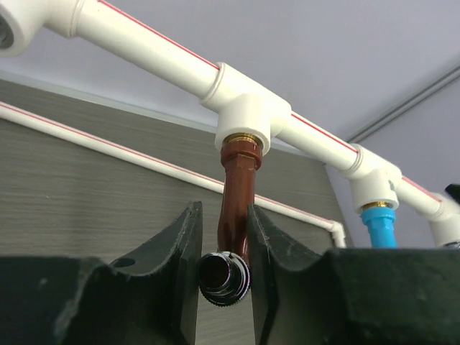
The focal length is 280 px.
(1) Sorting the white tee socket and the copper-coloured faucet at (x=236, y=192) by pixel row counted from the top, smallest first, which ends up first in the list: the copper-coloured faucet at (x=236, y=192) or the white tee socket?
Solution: the white tee socket
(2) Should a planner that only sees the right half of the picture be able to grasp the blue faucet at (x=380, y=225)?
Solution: yes
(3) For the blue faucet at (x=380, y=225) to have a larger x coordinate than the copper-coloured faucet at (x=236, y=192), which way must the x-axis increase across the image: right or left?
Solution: right
